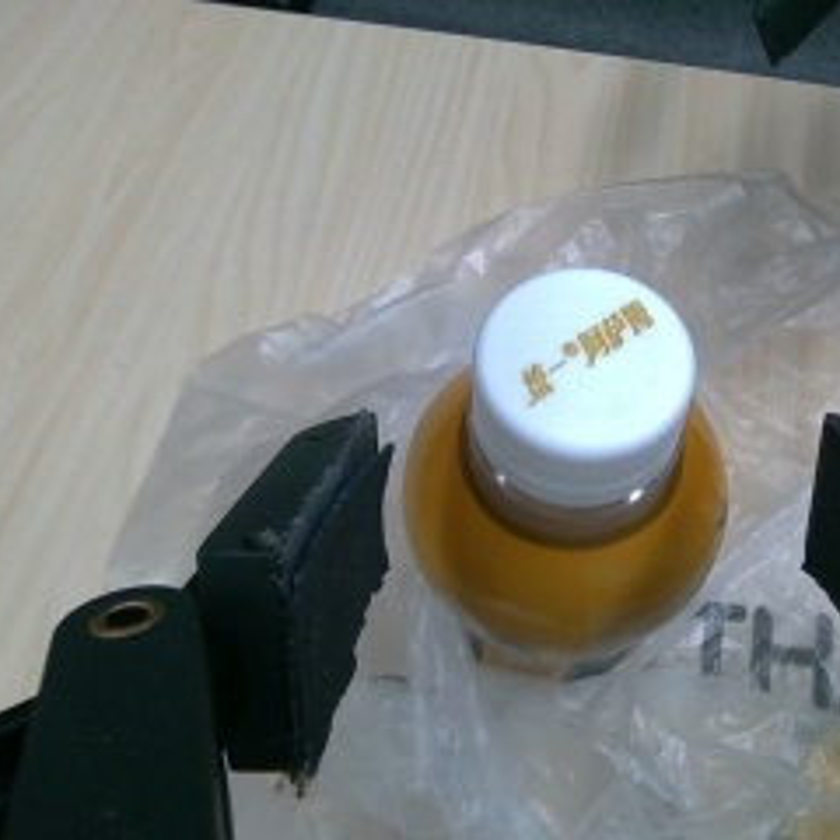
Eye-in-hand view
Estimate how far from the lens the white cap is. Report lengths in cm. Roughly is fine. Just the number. 10
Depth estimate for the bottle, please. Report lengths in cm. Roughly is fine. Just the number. 10
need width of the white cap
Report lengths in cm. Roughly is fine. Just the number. 3
